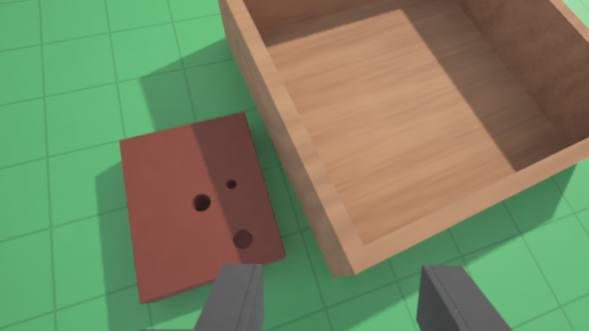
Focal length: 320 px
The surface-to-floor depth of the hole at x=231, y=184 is 9 mm.
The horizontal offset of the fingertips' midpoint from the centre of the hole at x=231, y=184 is 65 mm.
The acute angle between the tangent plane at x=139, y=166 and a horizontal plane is 0°.
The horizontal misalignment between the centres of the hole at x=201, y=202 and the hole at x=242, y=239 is 27 mm.
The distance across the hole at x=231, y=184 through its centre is 5 mm.
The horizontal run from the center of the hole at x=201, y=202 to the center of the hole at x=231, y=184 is 16 mm.
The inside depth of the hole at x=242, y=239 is 4 mm.
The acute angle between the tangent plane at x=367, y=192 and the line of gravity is 90°.
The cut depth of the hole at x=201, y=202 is 13 mm.
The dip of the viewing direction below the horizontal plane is 69°.
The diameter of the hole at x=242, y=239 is 9 mm.
